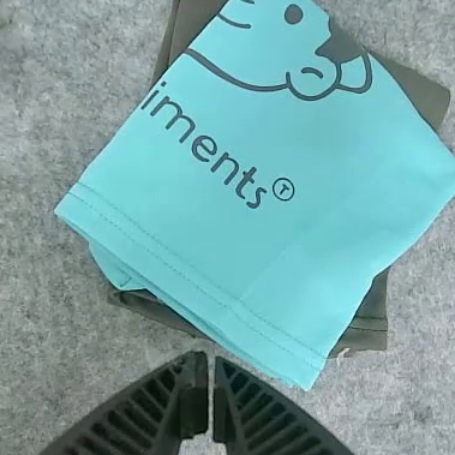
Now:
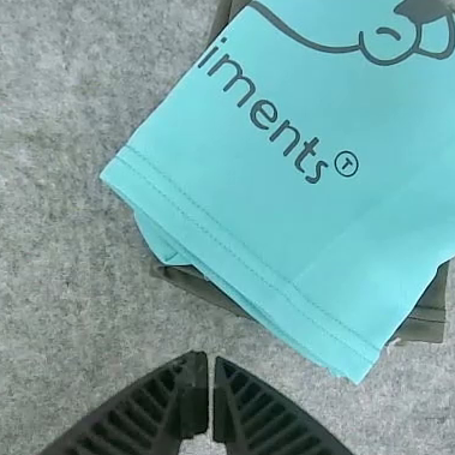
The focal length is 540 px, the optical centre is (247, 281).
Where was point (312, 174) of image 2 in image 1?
[252, 200]
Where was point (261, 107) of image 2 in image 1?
[201, 142]
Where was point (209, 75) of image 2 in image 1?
[152, 115]
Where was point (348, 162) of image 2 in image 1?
[285, 188]
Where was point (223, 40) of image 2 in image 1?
[163, 84]
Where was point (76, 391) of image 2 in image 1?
[40, 421]
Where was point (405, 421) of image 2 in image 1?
[361, 430]
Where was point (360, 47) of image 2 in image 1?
[288, 85]
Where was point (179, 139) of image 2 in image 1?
[127, 174]
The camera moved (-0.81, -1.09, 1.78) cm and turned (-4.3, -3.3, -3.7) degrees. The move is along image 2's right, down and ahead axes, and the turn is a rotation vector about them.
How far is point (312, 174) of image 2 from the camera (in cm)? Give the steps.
Same point in image 1: (252, 200)
Lens distortion: small
Without the rotation = (252, 200) rotated by (4.3, 3.3, 3.7) degrees = (290, 159)
Parallax in x = 290 - 312 = -22 px
Pixels from centre = 290 - 247 = 43 px
Depth = (focal length * move right - pixels from centre * move ahead) / parallax = (540 * (-0.81) - 43 * 1.78) / (-22) = (-437.4 - 76.54) / (-22) = -513.94 / (-22) = 23.4 cm
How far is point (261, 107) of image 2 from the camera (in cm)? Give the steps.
Same point in image 1: (201, 142)
Lens distortion: small
Without the rotation = (201, 142) rotated by (4.3, 3.3, 3.7) degrees = (242, 97)
Parallax in x = 242 - 261 = -19 px
Pixels from centre = 242 - 247 = -5 px
Depth = (focal length * move right - pixels from centre * move ahead) / parallax = (540 * (-0.81) - (-5) * 1.78) / (-19) = (-437.4 - (-8.9)) / (-19) = -428.5 / (-19) = 22.6 cm
